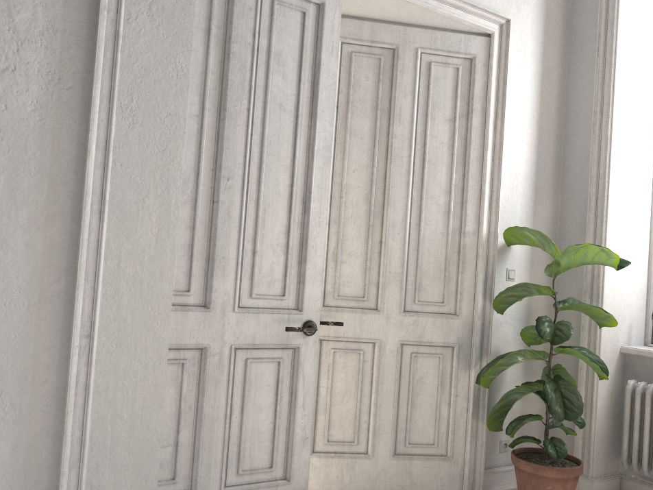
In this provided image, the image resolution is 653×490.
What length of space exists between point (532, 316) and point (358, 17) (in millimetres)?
2183

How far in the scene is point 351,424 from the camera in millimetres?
3575

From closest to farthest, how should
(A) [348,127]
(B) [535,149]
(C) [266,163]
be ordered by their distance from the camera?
(C) [266,163], (A) [348,127], (B) [535,149]

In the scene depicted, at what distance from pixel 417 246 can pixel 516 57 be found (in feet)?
4.53

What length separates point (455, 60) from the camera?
12.3ft

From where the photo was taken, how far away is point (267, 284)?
301cm

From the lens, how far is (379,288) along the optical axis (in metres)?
3.62

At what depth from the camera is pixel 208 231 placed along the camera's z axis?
285cm

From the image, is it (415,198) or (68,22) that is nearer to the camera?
(68,22)

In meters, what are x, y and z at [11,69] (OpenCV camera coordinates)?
(-1.23, -0.69, 2.41)

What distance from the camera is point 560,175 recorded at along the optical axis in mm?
4083

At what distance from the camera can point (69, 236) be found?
8.22 feet

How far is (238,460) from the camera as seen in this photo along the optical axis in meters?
2.92

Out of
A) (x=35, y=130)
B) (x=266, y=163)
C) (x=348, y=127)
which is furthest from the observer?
(x=348, y=127)

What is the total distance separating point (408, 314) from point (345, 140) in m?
1.11

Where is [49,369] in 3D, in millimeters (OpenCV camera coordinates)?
(-1118, 501, 2464)

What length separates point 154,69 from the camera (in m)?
2.69

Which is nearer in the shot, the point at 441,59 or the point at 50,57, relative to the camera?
the point at 50,57

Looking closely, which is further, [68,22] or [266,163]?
[266,163]

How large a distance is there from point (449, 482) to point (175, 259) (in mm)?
2146

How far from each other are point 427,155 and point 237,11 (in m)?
1.42

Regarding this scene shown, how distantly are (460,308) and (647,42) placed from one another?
7.12 ft

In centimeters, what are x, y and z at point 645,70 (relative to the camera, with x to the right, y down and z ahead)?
(209, -114, 397)
